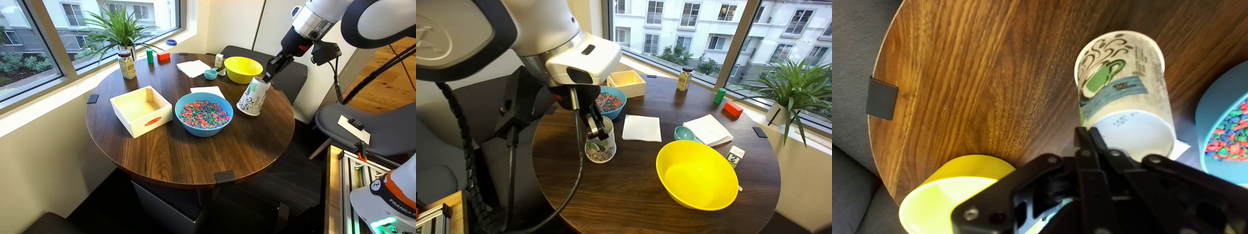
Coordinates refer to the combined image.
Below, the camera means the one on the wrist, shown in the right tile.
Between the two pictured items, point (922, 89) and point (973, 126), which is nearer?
point (922, 89)

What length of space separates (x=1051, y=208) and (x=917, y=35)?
0.681 feet

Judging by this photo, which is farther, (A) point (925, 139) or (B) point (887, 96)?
(A) point (925, 139)

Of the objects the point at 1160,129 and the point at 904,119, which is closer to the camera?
the point at 1160,129

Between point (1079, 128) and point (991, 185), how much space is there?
3.20 inches

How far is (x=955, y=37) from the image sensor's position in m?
0.23

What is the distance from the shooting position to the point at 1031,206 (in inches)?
4.39

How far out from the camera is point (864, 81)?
37.03 inches

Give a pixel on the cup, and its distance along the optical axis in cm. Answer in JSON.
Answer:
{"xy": [1122, 77], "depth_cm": 17.2}

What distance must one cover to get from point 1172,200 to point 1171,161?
40 millimetres

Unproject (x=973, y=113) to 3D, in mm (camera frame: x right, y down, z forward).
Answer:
(-80, -5, 292)

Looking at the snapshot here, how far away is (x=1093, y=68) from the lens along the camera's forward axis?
0.20 meters

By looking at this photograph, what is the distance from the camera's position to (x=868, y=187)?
48.83 inches

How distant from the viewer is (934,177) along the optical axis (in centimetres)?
28.2

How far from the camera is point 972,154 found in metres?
0.33

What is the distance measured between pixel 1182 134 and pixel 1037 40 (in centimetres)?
24.3

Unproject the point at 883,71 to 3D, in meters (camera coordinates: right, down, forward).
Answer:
(-0.163, -0.047, 0.253)

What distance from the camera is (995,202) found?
0.298ft
